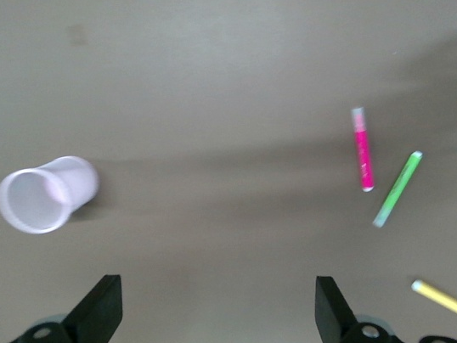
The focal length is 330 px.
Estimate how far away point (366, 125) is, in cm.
50.1
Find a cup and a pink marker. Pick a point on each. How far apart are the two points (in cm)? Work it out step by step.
Cup: at (38, 198), depth ~ 49.8 cm
Pink marker: at (361, 137), depth ~ 50.2 cm
Offset in the image plane ~ 50.1 cm
Depth offset = 50.2 - 49.8 = 0.4 cm
Total distance = sqrt(offset in the image plane**2 + depth offset**2) = sqrt(50.1**2 + 0.4**2) = 50.1 cm
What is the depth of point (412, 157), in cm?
50.4
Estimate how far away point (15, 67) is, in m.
0.48
